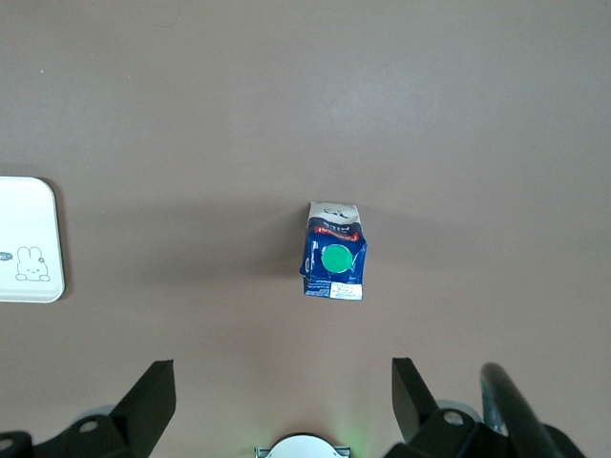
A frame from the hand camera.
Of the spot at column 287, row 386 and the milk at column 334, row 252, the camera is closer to the milk at column 334, row 252.
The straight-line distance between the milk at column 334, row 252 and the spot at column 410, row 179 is 0.247 meters.
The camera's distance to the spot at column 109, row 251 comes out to 0.633 meters.
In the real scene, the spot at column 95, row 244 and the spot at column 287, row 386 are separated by 0.427 meters, point to point.
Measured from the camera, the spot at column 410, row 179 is 0.598 meters away.
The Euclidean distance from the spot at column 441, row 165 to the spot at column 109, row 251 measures 0.576 meters.
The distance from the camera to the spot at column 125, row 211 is 0.617 meters.
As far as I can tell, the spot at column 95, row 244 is 0.630 meters from the camera.
